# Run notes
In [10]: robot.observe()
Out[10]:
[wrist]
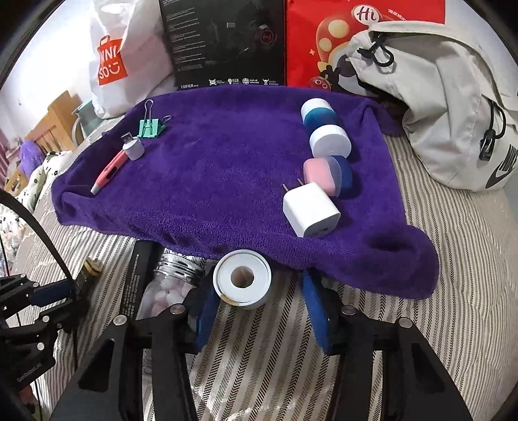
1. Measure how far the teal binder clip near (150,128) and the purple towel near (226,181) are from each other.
15.5 cm
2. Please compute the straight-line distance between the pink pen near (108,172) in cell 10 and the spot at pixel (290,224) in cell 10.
21.7 cm
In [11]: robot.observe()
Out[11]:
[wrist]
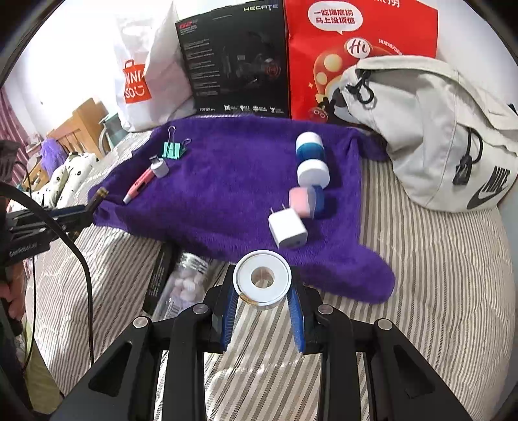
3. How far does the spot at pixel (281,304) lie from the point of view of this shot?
15.9 cm
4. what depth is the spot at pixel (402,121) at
15.9 cm
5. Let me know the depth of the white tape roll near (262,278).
10.9 cm
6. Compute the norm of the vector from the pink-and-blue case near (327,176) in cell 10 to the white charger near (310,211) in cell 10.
4.1 cm
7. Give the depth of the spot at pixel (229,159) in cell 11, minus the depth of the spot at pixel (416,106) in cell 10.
14.4 cm
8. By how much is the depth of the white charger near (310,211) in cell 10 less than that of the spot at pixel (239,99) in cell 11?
21.6 cm
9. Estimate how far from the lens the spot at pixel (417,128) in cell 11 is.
15.1 cm
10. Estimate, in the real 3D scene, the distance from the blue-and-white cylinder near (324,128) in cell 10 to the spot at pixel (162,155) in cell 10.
17.1 cm
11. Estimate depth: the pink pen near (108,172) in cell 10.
18.0 cm
